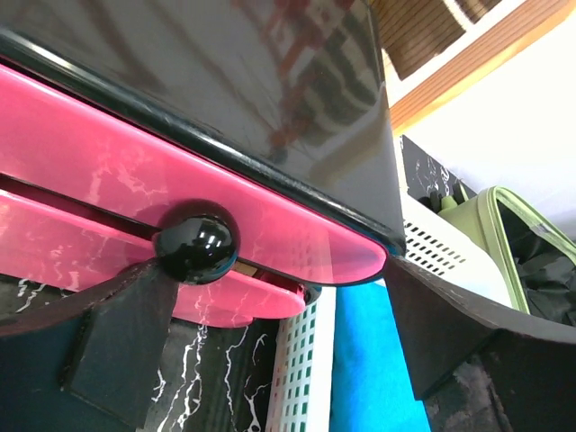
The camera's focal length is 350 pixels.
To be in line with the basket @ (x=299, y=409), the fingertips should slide 0.8 centimetres right.
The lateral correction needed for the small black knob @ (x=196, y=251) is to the left.
